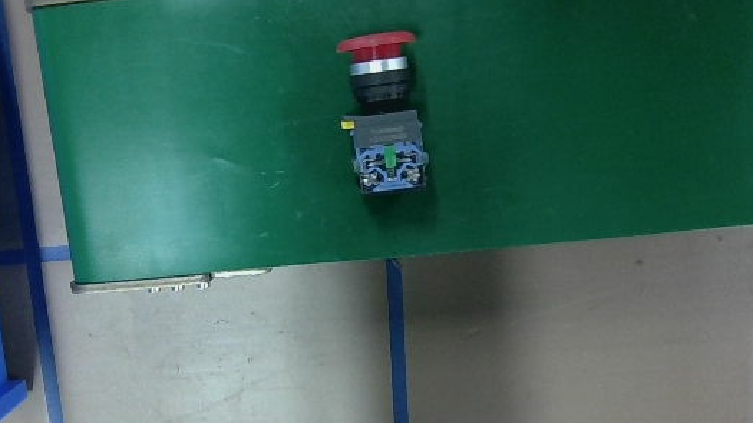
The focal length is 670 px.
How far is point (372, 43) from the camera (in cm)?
34.5
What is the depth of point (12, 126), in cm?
43.0
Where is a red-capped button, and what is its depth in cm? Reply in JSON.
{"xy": [376, 46], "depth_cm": 34.6}
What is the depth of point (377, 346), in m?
0.450
